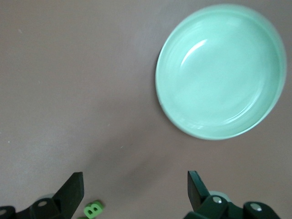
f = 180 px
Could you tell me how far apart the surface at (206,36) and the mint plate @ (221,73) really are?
Approx. 0.064 metres
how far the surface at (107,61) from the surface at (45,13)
Approx. 0.117 metres
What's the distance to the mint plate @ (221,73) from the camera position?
Approx. 0.292 metres
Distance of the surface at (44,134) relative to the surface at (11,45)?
Approx. 0.151 metres
